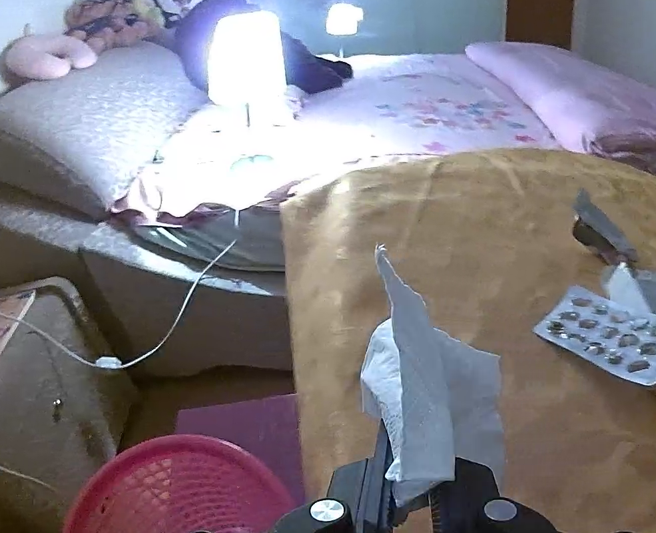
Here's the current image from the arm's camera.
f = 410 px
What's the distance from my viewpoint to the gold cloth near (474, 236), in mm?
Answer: ~332 millimeters
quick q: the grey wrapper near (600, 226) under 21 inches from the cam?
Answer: yes
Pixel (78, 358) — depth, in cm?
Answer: ~77.9 centimeters
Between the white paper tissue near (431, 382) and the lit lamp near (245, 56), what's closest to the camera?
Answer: the white paper tissue
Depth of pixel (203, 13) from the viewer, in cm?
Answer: ~134.6 centimeters
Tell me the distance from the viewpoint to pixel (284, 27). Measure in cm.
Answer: ~322.7 centimeters
